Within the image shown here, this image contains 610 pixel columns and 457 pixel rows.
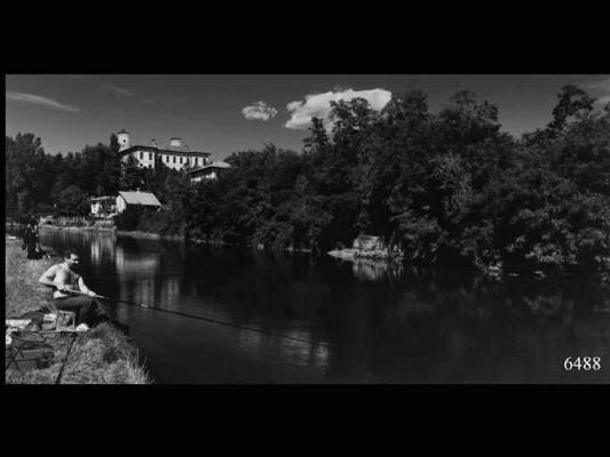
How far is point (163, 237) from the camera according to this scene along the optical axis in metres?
36.7

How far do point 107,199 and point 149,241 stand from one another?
20.3ft

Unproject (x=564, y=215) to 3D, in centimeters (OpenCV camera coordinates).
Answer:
(749, -38, 1444)

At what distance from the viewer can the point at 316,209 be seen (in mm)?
26212

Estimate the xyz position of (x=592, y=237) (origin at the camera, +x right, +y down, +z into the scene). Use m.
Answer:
(7.90, 0.24, 13.76)

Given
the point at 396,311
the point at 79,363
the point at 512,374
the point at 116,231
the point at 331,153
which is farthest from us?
the point at 116,231

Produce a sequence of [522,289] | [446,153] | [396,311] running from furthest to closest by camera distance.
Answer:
[446,153] > [522,289] > [396,311]

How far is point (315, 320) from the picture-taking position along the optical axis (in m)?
9.58

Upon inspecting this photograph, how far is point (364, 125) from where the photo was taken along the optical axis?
27.7 meters

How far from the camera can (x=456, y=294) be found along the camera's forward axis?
13106 mm

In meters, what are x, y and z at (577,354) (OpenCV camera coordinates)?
(4.04, 1.88, 7.43)

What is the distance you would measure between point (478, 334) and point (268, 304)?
14.7 feet

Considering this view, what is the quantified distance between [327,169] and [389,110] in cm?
438

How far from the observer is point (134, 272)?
15.6 m

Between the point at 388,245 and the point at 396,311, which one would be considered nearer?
the point at 396,311

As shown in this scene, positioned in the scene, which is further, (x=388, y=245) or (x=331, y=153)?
(x=331, y=153)

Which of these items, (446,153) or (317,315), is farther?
(446,153)

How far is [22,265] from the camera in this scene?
36.3 feet

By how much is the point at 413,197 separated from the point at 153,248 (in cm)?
1382

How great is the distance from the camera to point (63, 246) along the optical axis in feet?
74.4

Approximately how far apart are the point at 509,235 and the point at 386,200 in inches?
270

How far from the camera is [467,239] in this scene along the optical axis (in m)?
17.9

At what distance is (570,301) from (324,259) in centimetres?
1221
